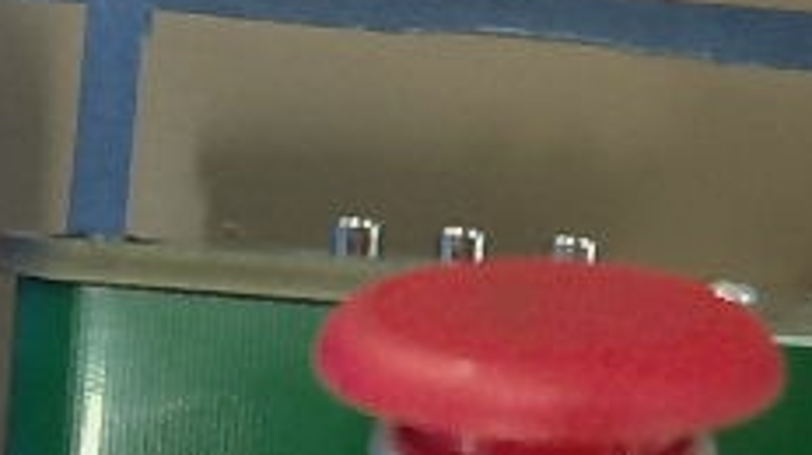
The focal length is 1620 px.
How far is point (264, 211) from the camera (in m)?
0.277
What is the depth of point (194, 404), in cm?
20.9
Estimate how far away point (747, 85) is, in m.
0.276
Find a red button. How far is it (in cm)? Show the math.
Position in the image: (519, 369)
Edge pixels: (320, 374), (782, 374)
Span in pixels = 782 - 320 = 462 px
Real span ≈ 4.0 cm
Depth = focal length · real span / span in pixels = 1620 · 4.0 / 462 = 14.0 cm
